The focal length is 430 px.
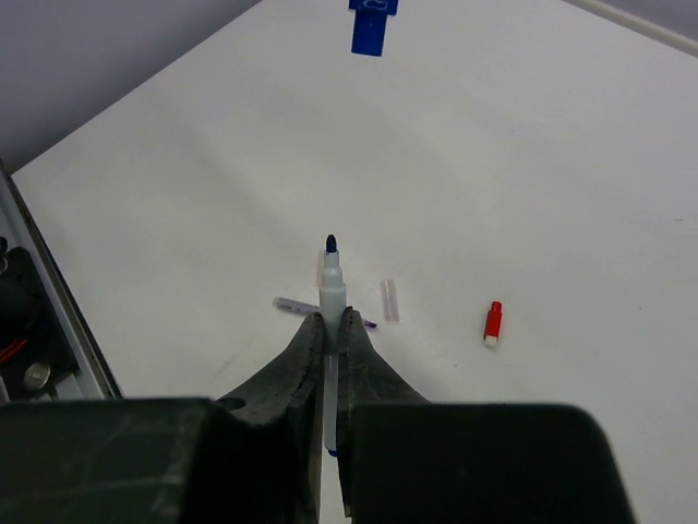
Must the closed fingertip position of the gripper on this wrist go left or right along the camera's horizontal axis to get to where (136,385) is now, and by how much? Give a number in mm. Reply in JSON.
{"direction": "left", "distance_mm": 204}

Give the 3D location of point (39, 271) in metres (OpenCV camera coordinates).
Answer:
(-0.358, 0.007, 0.490)

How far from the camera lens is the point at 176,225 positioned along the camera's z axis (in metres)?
0.497

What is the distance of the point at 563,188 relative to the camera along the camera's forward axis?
0.426m

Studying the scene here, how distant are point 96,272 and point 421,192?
1.234 feet

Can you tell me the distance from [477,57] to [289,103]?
0.786ft

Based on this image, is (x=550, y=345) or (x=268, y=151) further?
(x=268, y=151)

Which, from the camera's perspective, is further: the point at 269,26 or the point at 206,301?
the point at 269,26

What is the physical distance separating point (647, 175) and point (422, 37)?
320 mm

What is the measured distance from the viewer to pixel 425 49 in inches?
21.56

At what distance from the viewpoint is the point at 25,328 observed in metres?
0.454

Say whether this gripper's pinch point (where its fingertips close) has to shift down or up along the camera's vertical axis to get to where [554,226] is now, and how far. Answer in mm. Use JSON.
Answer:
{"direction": "up", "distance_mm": 56}

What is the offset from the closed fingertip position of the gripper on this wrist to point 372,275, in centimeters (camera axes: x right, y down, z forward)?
(2.6, -0.9, 27.5)

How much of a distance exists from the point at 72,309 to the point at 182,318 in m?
0.138

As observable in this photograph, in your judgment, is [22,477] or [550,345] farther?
[550,345]

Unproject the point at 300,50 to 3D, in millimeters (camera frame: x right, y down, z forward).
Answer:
(-70, -296, 591)

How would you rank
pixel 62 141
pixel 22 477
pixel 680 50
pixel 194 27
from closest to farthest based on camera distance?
pixel 22 477 → pixel 680 50 → pixel 62 141 → pixel 194 27

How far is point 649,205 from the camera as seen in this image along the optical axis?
401 millimetres

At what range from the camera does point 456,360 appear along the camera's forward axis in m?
0.374

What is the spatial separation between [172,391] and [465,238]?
318 millimetres

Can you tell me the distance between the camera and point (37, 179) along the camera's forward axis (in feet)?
1.890

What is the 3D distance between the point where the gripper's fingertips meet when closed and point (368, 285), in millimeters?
272

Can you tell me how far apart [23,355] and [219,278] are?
21.8 centimetres

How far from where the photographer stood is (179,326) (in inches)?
17.28

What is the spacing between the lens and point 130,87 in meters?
0.658

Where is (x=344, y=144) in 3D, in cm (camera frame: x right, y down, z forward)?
(-0.8, -14.1, 50.4)

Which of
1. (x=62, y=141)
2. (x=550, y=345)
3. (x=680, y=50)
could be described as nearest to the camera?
(x=550, y=345)
